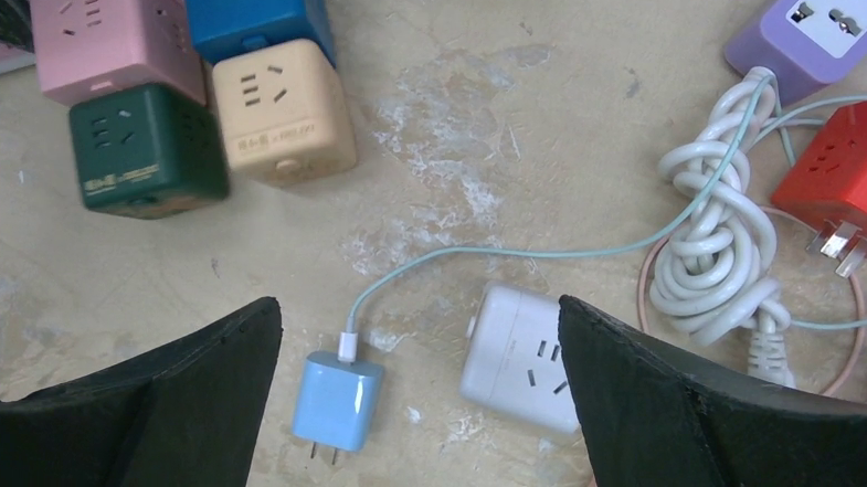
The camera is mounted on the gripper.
Query: To slip past the blue plug cube located at (255,0) without contact, should the gripper travel along the left or right part of the frame?
Result: right
Query: Rejecting the object shown higher in the frame, which of the blue plug cube located at (255,0) or the white power strip located at (515,382) would be chosen?
Result: the white power strip
Query: In this photo, which way should my eyes move to go from the beige cube located at (287,134) to the white power strip located at (515,382), right or left?
Result: right
Query: From this camera angle, which side of the white power strip located at (515,382) should you search to find the blue plug cube located at (255,0): left or right?
Result: left
Query: Listing the beige cube located at (287,134) and the pink cube located at (108,22) by position from left to right, someone accidentally reversed the order. Which ended up first, the beige cube located at (287,134) or the pink cube located at (108,22)?
Result: the beige cube
Query: Imagine arms parked at each side of the frame. Which arm, left or right, would need to stretch less to reach the pink cube located at (108,22)?
Result: left
